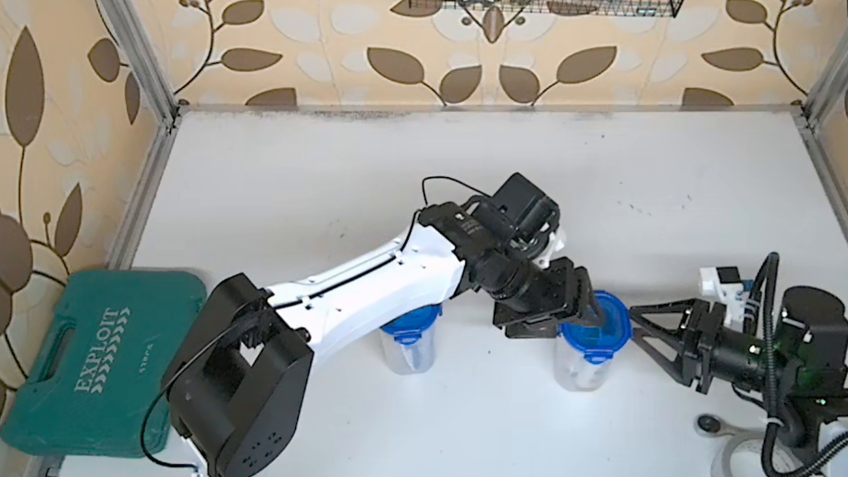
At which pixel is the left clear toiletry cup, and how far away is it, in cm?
(407, 358), 87.6 cm
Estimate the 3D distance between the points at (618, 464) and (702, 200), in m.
0.46
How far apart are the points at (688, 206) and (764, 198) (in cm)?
13.0
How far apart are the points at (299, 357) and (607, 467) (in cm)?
54.0
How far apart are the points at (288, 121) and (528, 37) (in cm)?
44.9
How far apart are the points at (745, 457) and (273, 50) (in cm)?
93.4
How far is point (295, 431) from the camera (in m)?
0.52
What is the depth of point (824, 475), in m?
0.62
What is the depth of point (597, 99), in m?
1.24
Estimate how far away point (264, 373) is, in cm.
46.9
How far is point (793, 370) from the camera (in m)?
0.68
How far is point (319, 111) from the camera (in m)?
1.23
